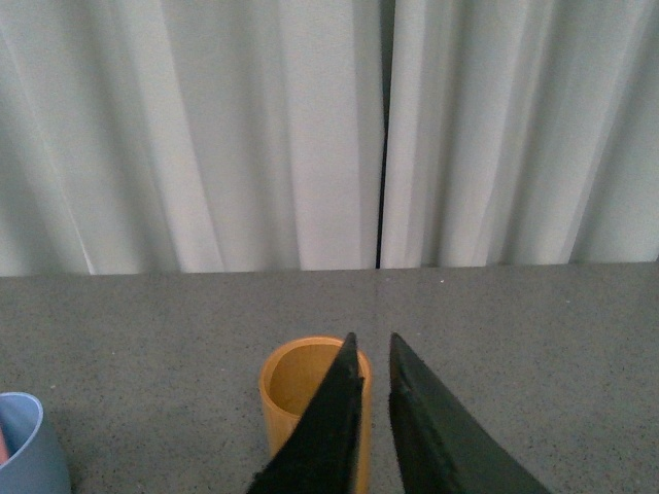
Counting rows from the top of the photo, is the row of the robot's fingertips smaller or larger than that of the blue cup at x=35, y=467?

Smaller

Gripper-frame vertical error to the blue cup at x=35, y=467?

Down by 0.197 m

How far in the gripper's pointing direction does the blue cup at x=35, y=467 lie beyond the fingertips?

Approximately 0.090 m

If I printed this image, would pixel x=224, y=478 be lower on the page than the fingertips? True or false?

True

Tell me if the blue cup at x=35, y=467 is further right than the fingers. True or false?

False

